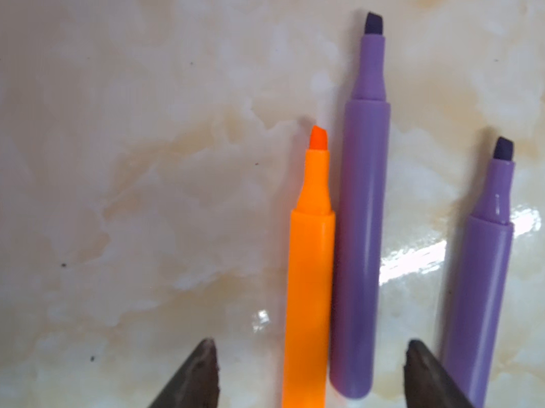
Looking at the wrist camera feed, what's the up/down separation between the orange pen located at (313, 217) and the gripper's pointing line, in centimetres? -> Looks like 2.4 centimetres up.
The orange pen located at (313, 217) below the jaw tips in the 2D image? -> No.
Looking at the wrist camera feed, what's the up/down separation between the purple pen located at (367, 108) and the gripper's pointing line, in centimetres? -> Looks like 5.4 centimetres up.
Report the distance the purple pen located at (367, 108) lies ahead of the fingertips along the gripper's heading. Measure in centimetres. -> Estimated 4.1 centimetres.
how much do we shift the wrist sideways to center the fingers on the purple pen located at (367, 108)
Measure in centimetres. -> My estimate is 1.8 centimetres to the right.
